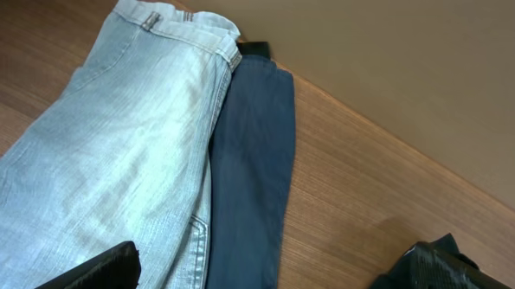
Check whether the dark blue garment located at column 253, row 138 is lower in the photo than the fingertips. no
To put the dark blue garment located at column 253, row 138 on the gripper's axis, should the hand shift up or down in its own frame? down
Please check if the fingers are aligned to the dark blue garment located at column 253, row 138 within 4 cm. no
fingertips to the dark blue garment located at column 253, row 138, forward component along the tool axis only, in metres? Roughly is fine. 0.27 m
